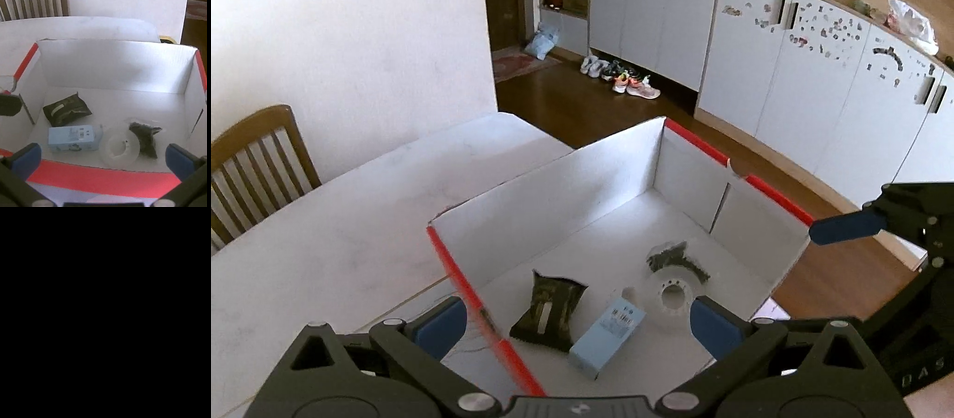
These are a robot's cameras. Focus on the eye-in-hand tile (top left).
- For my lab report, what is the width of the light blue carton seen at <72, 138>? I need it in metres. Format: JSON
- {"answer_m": 0.039}
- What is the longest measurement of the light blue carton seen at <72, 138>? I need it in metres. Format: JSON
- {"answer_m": 0.082}
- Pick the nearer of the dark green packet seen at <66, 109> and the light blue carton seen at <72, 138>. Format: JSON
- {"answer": "light blue carton"}
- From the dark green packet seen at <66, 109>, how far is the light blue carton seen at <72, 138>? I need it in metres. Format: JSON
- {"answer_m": 0.074}
